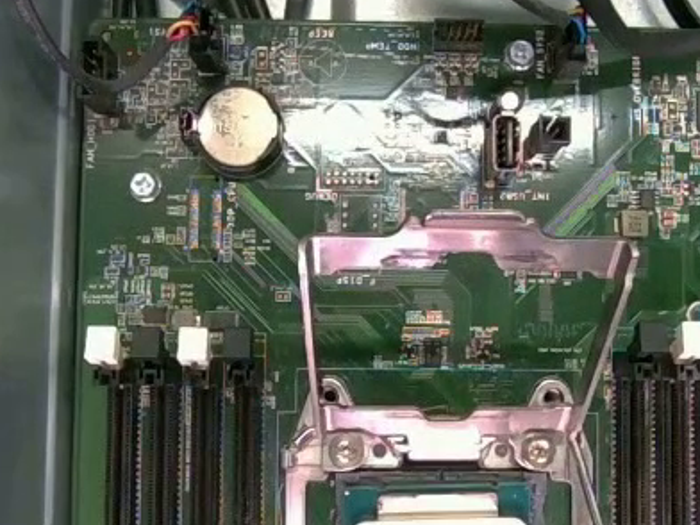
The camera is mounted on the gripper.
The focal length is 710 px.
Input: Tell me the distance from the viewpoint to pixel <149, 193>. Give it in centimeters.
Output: Approximately 18.3cm.
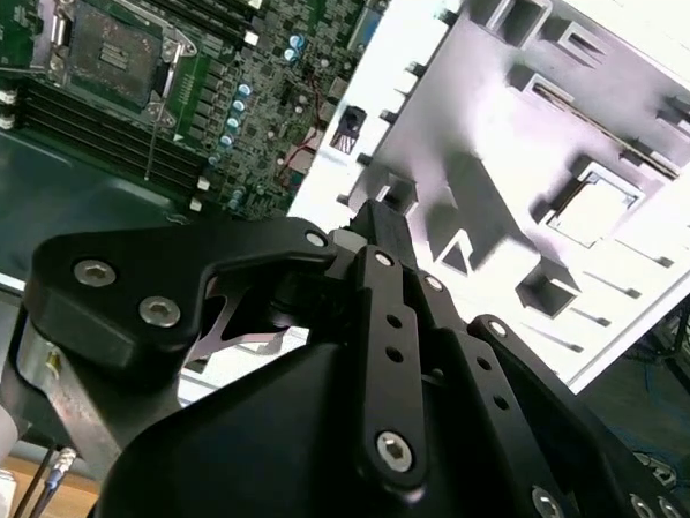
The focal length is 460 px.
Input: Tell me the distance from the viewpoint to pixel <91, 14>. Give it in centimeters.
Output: Approximately 30.4cm.
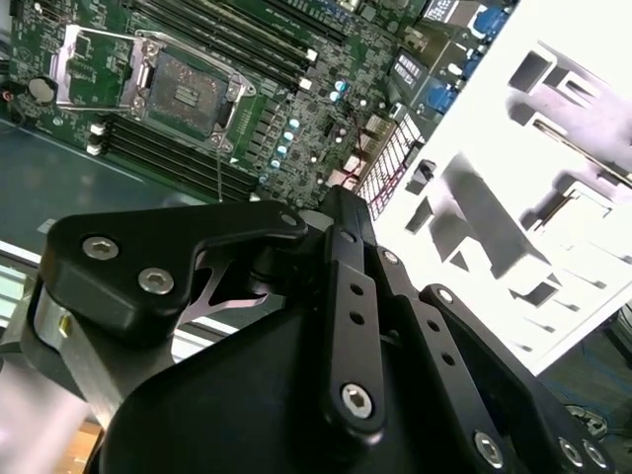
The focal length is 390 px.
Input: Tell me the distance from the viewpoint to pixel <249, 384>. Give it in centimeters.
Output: Approximately 6.5cm.
